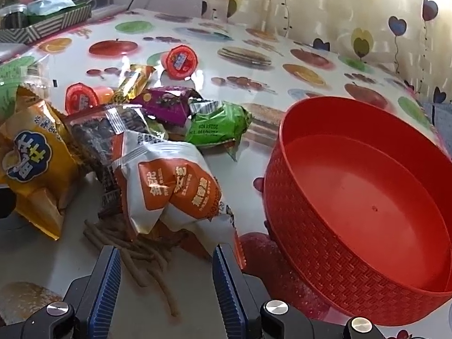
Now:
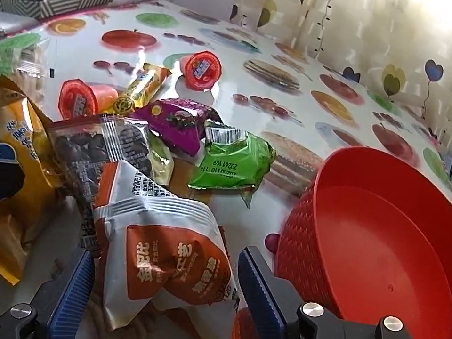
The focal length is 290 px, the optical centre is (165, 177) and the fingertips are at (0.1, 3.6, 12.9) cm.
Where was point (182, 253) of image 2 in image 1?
[179, 173]
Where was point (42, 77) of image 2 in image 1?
[47, 88]
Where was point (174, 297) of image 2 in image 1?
[180, 211]
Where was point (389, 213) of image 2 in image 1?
[364, 152]
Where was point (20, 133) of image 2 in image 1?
[46, 124]
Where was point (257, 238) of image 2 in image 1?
[245, 184]
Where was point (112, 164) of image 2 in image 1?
[119, 135]
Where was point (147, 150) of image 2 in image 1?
[144, 124]
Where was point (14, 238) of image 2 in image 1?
[51, 204]
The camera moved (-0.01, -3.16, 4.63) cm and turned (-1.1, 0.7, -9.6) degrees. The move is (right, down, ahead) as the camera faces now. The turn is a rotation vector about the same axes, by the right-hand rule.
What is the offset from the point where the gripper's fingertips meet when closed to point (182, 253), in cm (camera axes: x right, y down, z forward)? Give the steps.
Match in image 1: (179, 173)
Lens distortion: small
With the camera's turn undone = (179, 173) rotated by (1.1, -0.7, 9.6) degrees = (176, 170)
Parallax in y = 170 − 253 = -83 px
Pixels from centre = 170 − 177 = -7 px
Depth = (focal length × move down − pixels from centre × move ahead) ÷ parallax = (290 × (-3.16) − (-7) × 4.63) ÷ (-83) = (-916.4 − (-32.41)) ÷ (-83) = -883.99 ÷ (-83) = 10.7 cm
Right of the camera = (x − centre x) × depth ÷ focal length = (182 − 165) × 10.7 ÷ 290 = 0.6 cm
Down from the camera = (y − centre y) × depth ÷ focal length = (253 − 177) × 10.7 ÷ 290 = 2.8 cm
From the fingertips = (right, down, depth) − fingertips = (0.6, 2.8, 10.7) − (0.1, 3.6, 12.9) = (0.5, -0.8, -2.2) cm
Between the fingers? maybe
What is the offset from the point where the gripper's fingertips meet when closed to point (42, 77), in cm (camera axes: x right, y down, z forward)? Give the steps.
Match in image 1: (47, 88)
Lens distortion: too large to triangulate
Depth ≈ 24.1 cm
Right of the camera ≈ -11.4 cm
Down from the camera ≈ -9.3 cm
From the fingertips = (right, down, depth) − fingertips = (-11.4, -9.3, 24.1) − (0.1, 3.6, 12.9) = (-11.5, -12.9, 11.2) cm
Between the fingers? no
